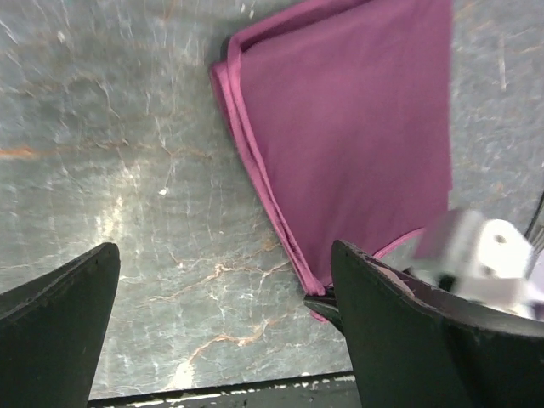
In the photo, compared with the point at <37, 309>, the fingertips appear higher.
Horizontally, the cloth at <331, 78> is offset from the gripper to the right.
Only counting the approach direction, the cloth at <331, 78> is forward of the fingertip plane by 0.18 m.
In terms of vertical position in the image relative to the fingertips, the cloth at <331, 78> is further up.
